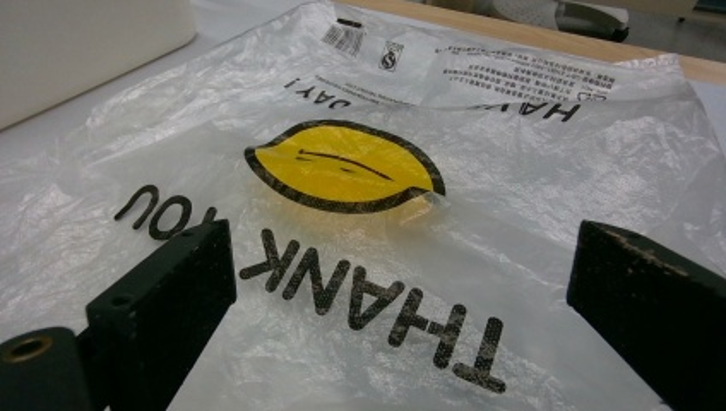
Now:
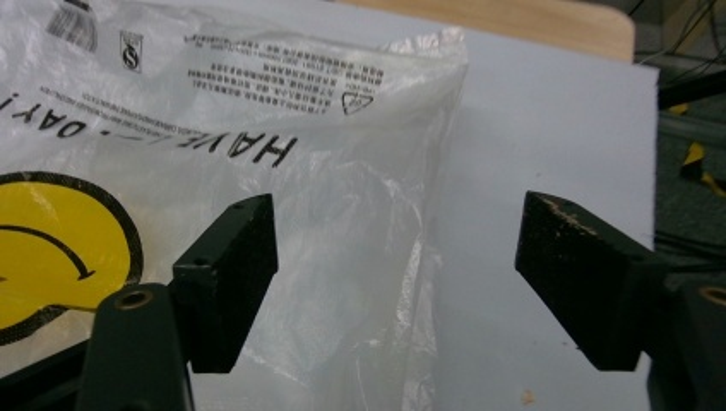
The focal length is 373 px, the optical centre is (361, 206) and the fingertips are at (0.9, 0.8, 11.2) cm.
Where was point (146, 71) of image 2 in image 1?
[401, 70]
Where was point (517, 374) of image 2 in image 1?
out of view
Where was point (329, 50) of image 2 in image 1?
[569, 61]
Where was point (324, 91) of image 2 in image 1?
[563, 90]
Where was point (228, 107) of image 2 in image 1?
[479, 95]
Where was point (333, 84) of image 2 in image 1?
[571, 85]
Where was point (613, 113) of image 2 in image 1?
out of view
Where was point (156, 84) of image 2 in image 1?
[410, 79]
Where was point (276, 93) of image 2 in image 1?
[522, 88]
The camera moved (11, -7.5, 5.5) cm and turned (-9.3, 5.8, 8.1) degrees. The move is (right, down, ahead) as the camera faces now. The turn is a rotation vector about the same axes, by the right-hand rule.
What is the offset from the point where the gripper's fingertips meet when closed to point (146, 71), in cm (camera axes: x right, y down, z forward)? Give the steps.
In image 1: (401, 70)
Lens distortion: small
Corrected for the turn = (401, 70) rotated by (9.3, -5.8, -8.1) degrees = (339, -5)
Disparity in x = 339 - 146 = 193 px
Pixels from centre = 339 - 361 = -22 px
Depth = (focal length × move right - pixels from centre × move ahead) / disparity = (373 × 11 - (-22) × 5.5) / 193 = (4103 - (-121)) / 193 = 4224 / 193 = 21.9 cm
Right of the camera ≈ -12.8 cm
Down from the camera ≈ -8.1 cm
From the fingertips = (right, down, depth) - fingertips = (-12.8, -8.1, 21.9) - (0.9, 0.8, 11.2) = (-13.7, -8.9, 10.7) cm
Between the fingers? no
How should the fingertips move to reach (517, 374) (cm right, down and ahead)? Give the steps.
In image 1: out of view, so can't triangulate
Depth ≈ 13.7 cm
Right of the camera = (x - centre x) × depth / focal length = (517 - 361) × 13.7 / 373 = 5.7 cm
Down from the camera = (y - centre y) × depth / focal length = (374 - 206) × 13.7 / 373 = 6.2 cm
From the fingertips = (right, down, depth) - fingertips = (5.7, 6.2, 13.7) - (0.9, 0.8, 11.2) = (4.8, 5.4, 2.5) cm
Between the fingers? no
